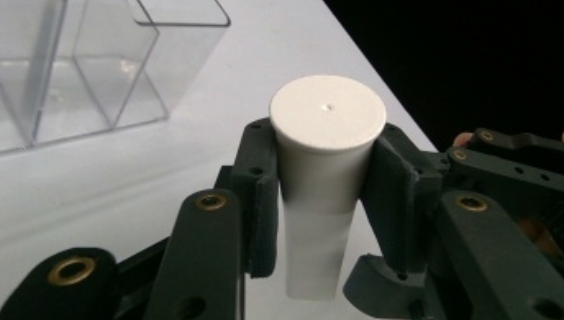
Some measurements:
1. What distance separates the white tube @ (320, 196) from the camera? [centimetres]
9.9 cm
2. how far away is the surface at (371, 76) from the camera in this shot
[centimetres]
47.2 cm
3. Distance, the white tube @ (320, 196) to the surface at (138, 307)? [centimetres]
5.3 cm
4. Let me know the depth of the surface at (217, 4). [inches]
7.4 in
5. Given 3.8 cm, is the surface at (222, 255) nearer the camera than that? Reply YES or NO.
NO
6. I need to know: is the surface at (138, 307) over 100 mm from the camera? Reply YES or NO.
NO
